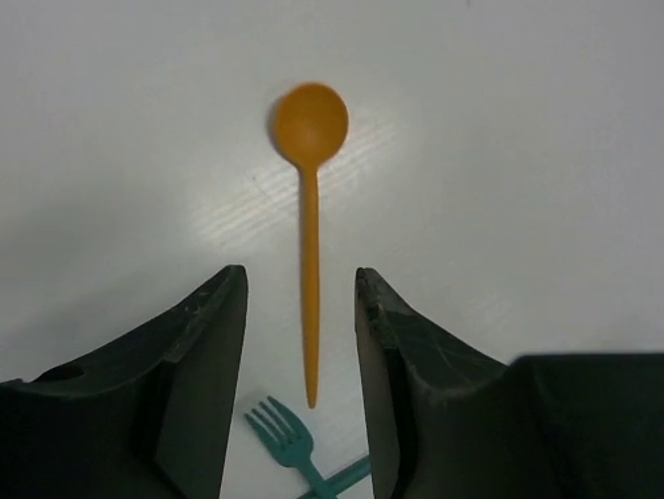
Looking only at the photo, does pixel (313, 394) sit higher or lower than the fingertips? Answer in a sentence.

Pixel (313, 394) is lower in the photo.

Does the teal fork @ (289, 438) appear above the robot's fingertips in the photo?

No.

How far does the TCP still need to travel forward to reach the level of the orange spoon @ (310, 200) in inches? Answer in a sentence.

Ignoring sideways offset, the orange spoon @ (310, 200) is ahead of the fingertips along the approach axis by 4.0 inches.

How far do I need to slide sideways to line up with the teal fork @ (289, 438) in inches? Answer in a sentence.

The side offset from the fingertips to the teal fork @ (289, 438) works out to 0.4 inches left.

